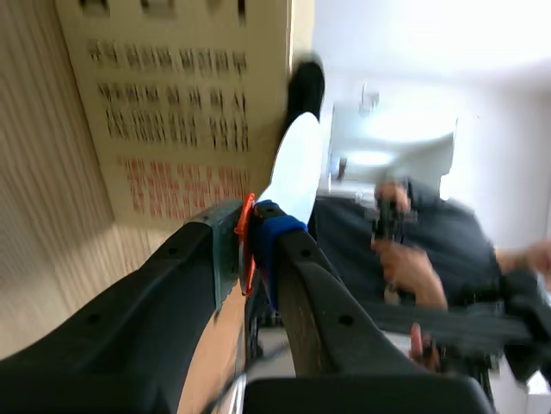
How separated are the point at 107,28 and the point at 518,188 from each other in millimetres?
3020

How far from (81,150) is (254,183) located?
9.1 centimetres

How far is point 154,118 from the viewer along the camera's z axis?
6.24 inches

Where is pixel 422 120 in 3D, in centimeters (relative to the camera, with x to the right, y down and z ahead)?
(113.2, -67.8, 268.0)

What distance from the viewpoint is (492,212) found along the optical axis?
253.6cm

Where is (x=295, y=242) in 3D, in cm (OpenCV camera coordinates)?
(0.4, 1.0, 9.2)

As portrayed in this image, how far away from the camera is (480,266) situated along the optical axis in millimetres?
959

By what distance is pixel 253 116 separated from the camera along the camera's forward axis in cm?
14.9

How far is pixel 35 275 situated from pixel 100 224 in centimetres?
4.7

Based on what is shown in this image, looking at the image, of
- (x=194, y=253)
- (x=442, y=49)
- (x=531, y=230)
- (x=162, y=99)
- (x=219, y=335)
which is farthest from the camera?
(x=531, y=230)

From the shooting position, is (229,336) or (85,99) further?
(229,336)

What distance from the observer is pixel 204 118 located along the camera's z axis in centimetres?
15.4

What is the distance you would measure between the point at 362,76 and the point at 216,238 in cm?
286.9

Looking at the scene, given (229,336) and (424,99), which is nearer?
(229,336)

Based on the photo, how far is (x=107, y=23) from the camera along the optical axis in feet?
0.453

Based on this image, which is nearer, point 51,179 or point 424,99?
point 51,179

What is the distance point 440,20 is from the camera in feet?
6.050

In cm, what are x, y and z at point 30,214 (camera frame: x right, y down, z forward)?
(-11.0, 0.4, 14.6)

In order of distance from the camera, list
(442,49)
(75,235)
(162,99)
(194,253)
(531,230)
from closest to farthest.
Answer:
(194,253)
(162,99)
(75,235)
(442,49)
(531,230)

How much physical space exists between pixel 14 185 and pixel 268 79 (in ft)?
0.372

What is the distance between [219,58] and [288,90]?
0.031 meters

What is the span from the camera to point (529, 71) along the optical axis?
7.328 ft

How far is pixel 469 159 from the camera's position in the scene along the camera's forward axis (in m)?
2.571
